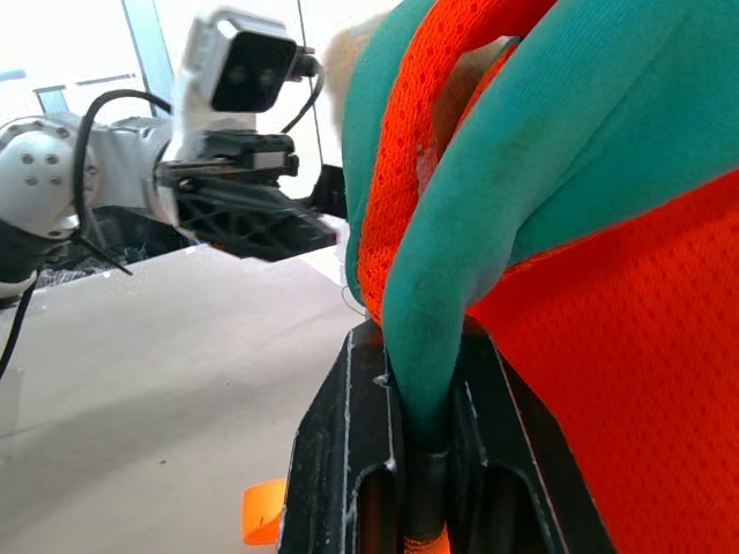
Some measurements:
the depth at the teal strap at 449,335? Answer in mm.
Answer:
65 mm
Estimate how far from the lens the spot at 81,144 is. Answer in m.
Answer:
0.251 m
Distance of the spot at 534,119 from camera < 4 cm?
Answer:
No
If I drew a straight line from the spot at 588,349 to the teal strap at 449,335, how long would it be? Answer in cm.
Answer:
5.2 cm
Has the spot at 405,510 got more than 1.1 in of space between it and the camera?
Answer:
Yes
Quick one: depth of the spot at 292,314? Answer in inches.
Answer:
19.9 in
